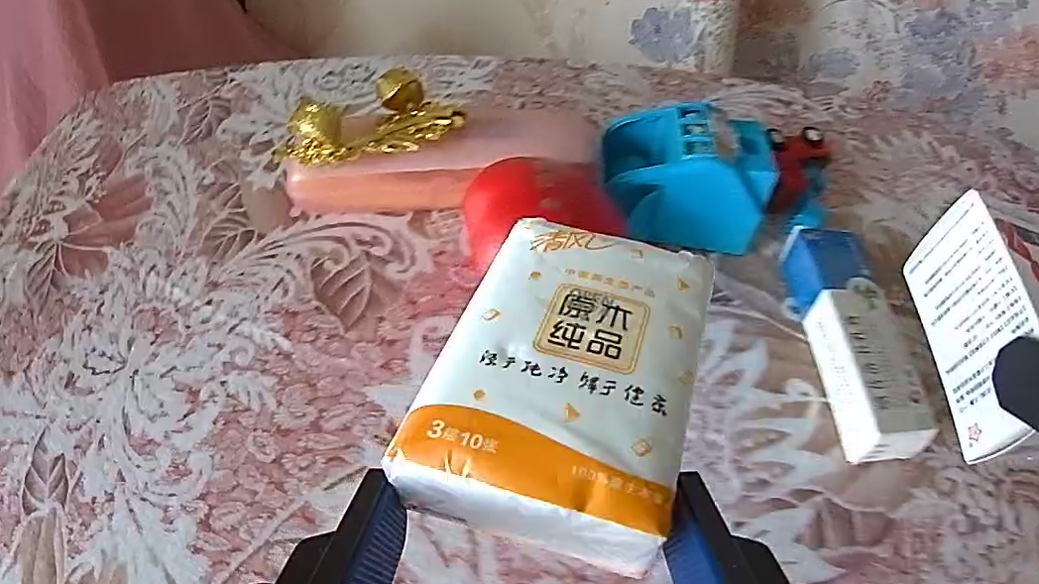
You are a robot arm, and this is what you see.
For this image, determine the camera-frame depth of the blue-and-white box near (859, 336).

It's 22.5 centimetres away.

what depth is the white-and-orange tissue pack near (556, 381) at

It's roughly 11.2 centimetres from the lens.

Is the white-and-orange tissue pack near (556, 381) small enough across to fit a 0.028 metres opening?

nope

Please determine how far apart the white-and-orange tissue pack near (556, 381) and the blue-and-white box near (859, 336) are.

Around 17.2 centimetres.

